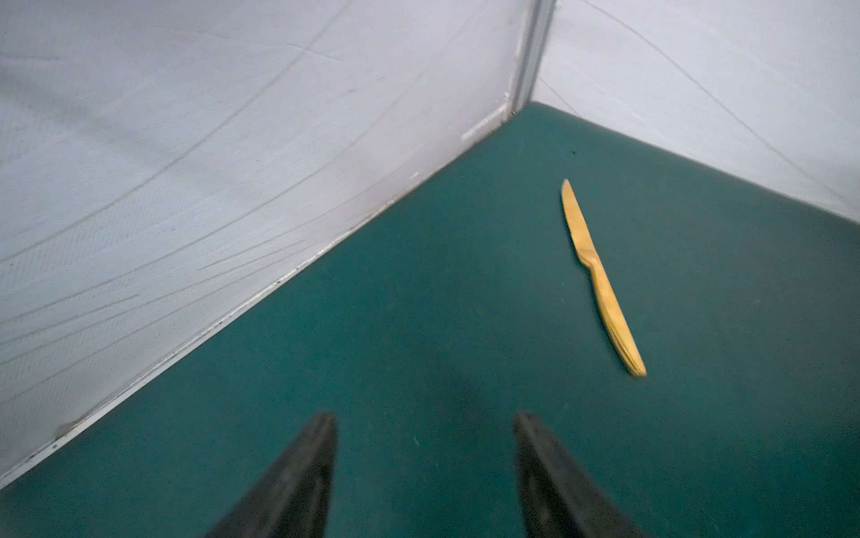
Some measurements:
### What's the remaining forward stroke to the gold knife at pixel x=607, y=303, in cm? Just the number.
14.8

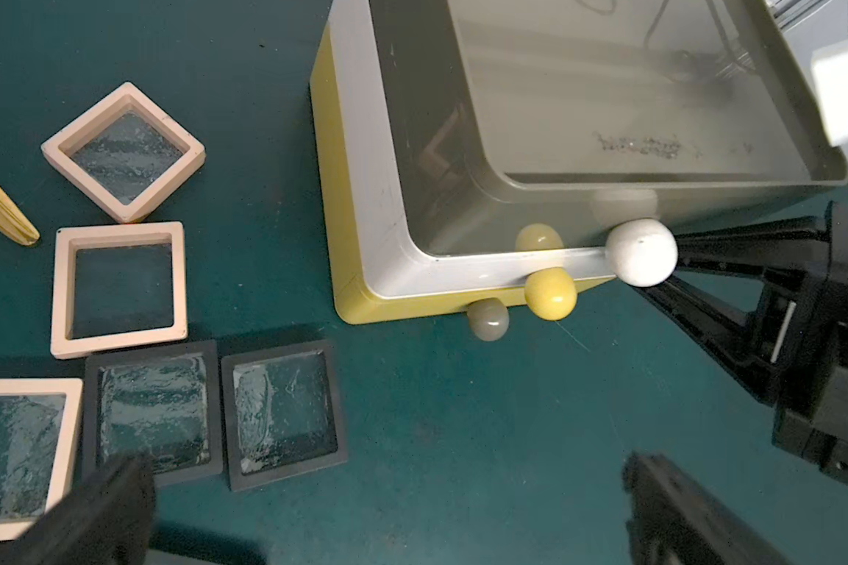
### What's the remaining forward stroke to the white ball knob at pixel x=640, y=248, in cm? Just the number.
11.5

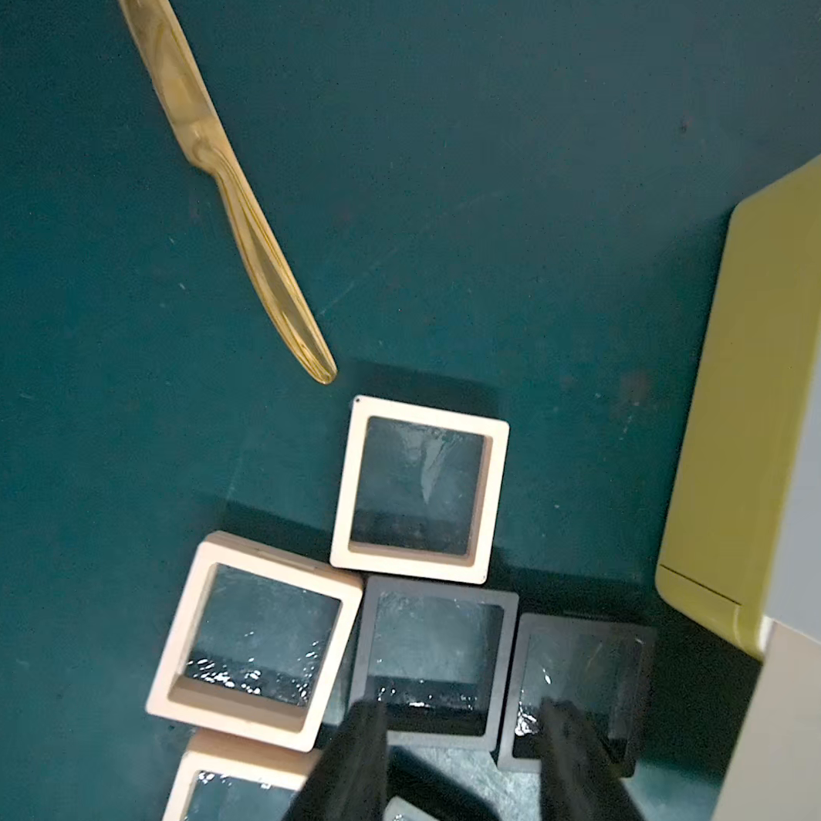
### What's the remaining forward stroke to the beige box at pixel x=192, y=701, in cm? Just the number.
8.5

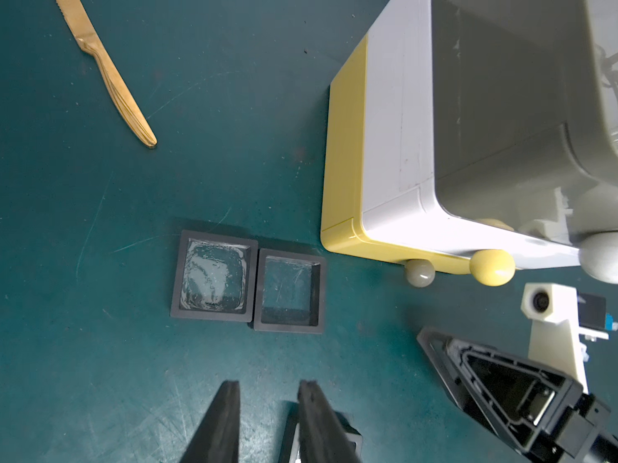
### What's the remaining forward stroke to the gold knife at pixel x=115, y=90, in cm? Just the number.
22.0

